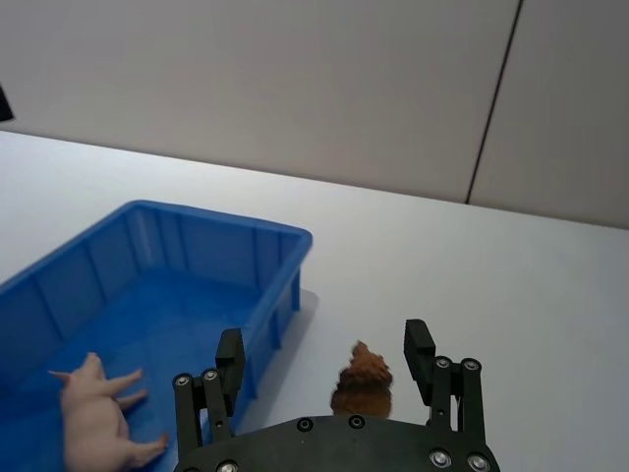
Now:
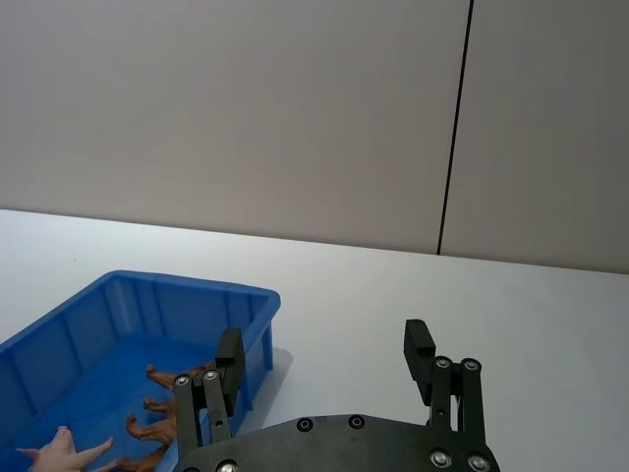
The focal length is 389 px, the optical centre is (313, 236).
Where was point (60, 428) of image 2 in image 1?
[89, 354]
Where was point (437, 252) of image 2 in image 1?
[466, 201]
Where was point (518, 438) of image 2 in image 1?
[549, 393]
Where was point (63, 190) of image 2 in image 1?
[75, 114]
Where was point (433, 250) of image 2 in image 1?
[463, 198]
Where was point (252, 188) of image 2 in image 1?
[276, 121]
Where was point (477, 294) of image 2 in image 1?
[509, 247]
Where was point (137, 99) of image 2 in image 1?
[154, 14]
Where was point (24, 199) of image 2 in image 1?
[34, 121]
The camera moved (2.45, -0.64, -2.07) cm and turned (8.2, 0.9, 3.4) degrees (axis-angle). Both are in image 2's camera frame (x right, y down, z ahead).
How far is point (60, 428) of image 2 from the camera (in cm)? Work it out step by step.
Match in image 1: (89, 354)
Lens distortion: small
Without the rotation = (89, 354) rotated by (-8.2, -0.9, -3.4) degrees = (77, 434)
Shift in x = 77 - 60 = 17 px
Pixels from centre = 77 - 313 = -236 px
Depth = (focal length × move right - pixels from centre × move ahead) / shift = (389 × 2.45 - (-236) × (-2.07)) / 17 = (953.05 - 488.52) / 17 = 464.53 / 17 = 27.3 cm
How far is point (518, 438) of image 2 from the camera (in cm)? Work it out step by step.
Match in image 1: (549, 393)
Lens distortion: small
Without the rotation = (549, 393) rotated by (-8.2, -0.9, -3.4) degrees = (568, 445)
Shift in x = 568 - 518 = 50 px
Pixels from centre = 568 - 313 = 255 px
Depth = (focal length × move right - pixels from centre × move ahead) / shift = (389 × 2.45 - 255 × (-2.07)) / 50 = (953.05 - (-527.85)) / 50 = 1480.9 / 50 = 29.6 cm
